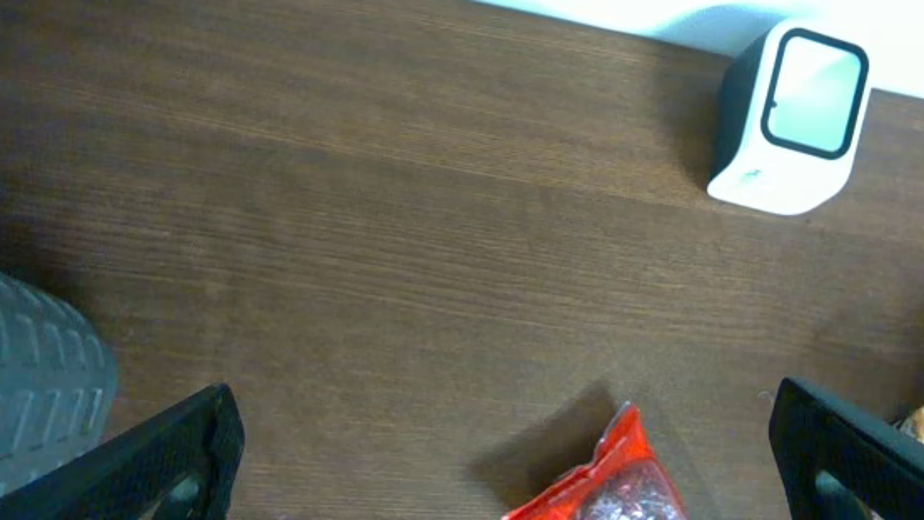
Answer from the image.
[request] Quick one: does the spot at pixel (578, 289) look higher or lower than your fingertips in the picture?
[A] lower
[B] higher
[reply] [B] higher
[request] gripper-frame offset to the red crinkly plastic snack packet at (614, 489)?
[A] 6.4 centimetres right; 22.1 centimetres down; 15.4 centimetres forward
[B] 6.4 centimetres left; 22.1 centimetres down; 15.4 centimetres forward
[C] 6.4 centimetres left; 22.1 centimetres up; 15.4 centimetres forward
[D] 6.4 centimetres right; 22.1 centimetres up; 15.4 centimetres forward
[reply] [A] 6.4 centimetres right; 22.1 centimetres down; 15.4 centimetres forward
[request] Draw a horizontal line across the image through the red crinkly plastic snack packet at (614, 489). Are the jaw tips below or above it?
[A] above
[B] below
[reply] [A] above
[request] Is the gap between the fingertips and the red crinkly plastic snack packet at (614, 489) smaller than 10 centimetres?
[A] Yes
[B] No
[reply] [B] No
